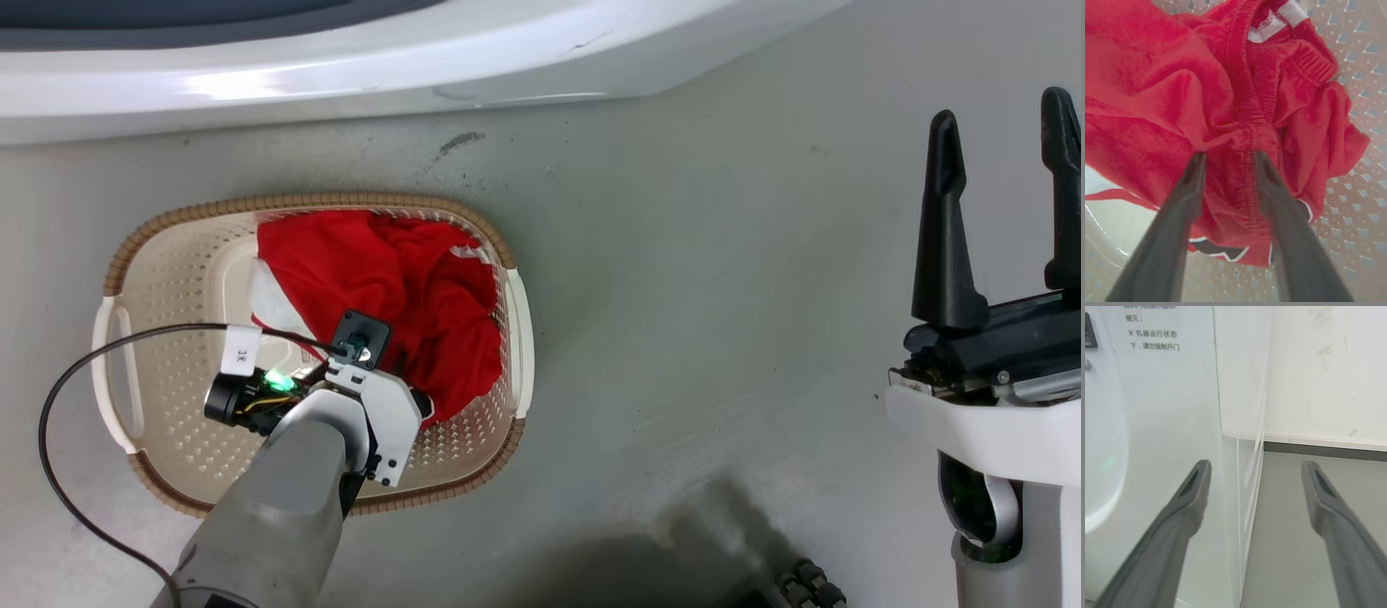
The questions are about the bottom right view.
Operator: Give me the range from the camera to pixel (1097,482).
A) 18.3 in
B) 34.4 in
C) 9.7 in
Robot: C) 9.7 in
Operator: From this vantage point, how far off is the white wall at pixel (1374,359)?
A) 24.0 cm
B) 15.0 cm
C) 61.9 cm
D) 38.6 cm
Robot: C) 61.9 cm
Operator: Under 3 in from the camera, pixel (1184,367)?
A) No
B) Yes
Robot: A) No
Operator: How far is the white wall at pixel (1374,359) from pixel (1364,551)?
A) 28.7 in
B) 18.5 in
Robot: A) 28.7 in
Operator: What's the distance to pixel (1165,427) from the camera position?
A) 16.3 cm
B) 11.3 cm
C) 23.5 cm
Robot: A) 16.3 cm
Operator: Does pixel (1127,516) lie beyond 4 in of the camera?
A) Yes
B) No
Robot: A) Yes
